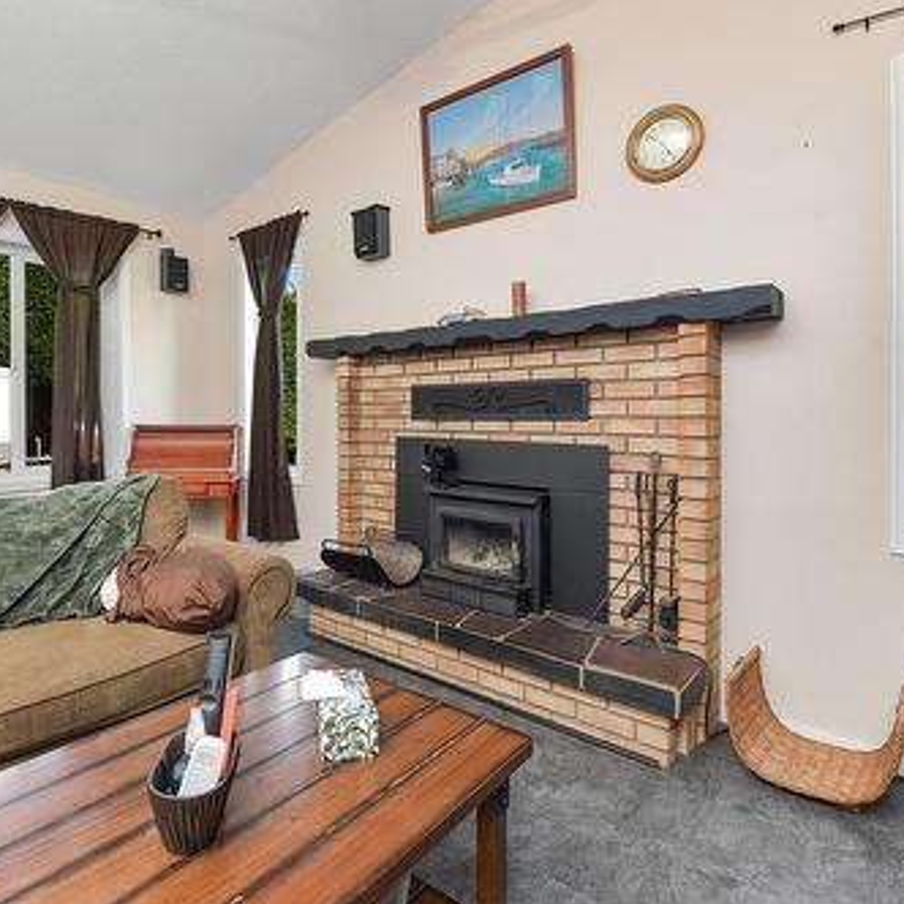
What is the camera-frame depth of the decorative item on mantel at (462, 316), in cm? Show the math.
Opposite edges: (437, 320), (486, 312)
Actual size parallel to the image plane ≈ 22.6 cm
Size in the image = √((486 − 437)² + (320 − 312)²) = 50 px
Focal length ≈ 640 px
Depth = focal length × actual size ÷ size in the image = 640 × 22.6 ÷ 50 = 289.3 cm
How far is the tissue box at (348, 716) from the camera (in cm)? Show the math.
Opposite edges: (348, 669), (348, 761)
Actual size parallel to the image plane ≈ 18.7 cm
Size in the image = 761 − 669 = 92 px
Depth = focal length × actual size ÷ size in the image = 640 × 18.7 ÷ 92 = 130.1 cm
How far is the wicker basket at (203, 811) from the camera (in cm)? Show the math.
Opposite edges: (182, 733), (182, 857)
Actual size parallel to the image plane ≈ 19.5 cm
Size in the image = 857 − 733 = 124 px
Depth = focal length × actual size ÷ size in the image = 640 × 19.5 ÷ 124 = 100.6 cm
